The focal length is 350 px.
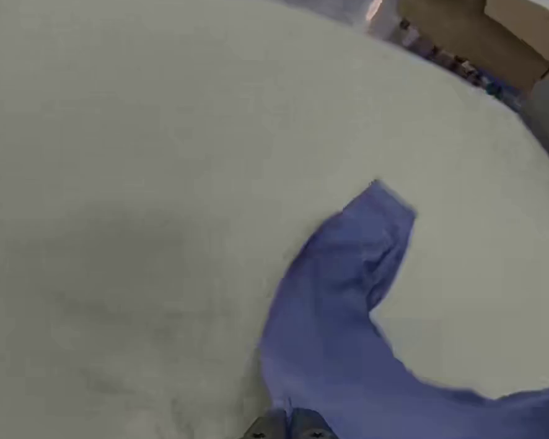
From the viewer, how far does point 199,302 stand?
0.32 metres

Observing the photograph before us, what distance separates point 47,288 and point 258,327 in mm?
201

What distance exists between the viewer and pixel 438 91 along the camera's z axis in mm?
940

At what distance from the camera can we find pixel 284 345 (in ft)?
0.89

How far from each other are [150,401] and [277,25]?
0.87m

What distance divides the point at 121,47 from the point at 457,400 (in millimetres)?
733

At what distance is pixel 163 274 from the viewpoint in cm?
32.2

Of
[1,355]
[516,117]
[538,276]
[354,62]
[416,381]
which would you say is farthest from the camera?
[516,117]

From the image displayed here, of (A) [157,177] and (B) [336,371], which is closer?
(B) [336,371]

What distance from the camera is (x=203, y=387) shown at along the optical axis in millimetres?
269

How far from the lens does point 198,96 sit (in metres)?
0.51

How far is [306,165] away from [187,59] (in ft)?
0.98

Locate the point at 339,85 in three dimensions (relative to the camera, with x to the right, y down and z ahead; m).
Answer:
(0.133, -0.282, 0.698)

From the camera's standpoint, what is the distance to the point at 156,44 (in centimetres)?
58.4

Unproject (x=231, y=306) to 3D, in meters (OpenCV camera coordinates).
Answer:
(-0.041, 0.082, 0.325)

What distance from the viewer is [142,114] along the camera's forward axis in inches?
17.74

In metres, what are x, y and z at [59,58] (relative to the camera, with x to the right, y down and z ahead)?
(-0.352, -0.275, 0.481)

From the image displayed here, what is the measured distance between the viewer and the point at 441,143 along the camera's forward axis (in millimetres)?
706

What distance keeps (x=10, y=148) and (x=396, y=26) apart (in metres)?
4.34

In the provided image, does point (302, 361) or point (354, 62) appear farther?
point (354, 62)

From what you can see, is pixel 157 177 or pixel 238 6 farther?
pixel 238 6

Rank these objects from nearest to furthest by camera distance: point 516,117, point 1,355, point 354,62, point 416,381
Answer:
1. point 1,355
2. point 416,381
3. point 354,62
4. point 516,117

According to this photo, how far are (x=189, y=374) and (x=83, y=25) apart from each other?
66.7 cm
